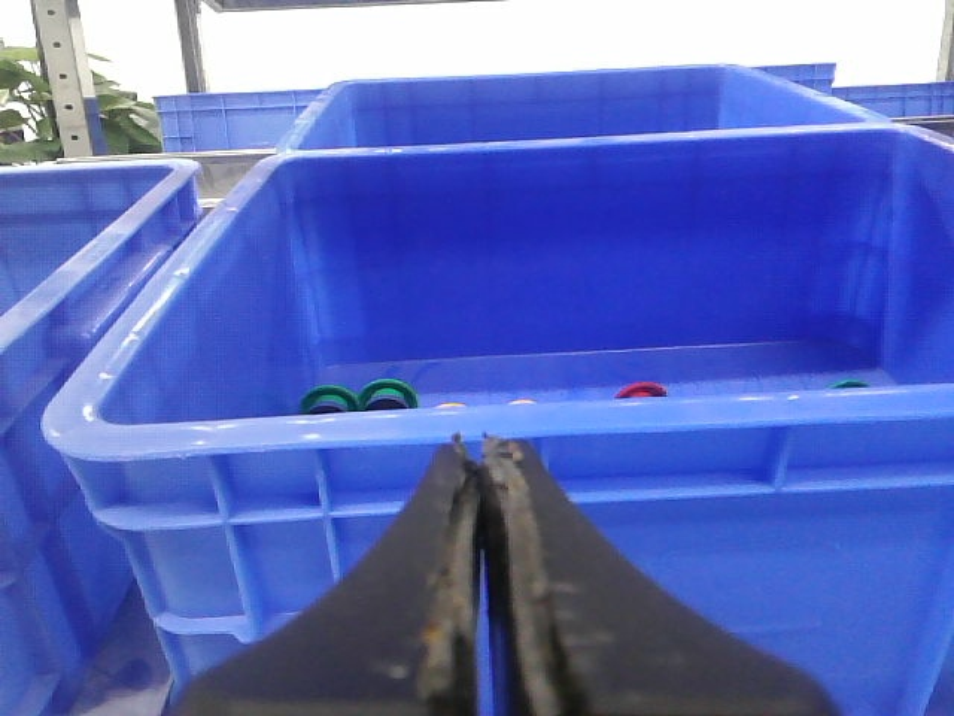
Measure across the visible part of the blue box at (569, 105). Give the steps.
Physical size ≈ 43.2 cm
Edges: (300, 117), (820, 94)
Apparent size = √((820 − 300)² + (117 − 94)²) = 521 px
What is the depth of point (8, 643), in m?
0.263
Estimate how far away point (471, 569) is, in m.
0.090
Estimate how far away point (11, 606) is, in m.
0.266
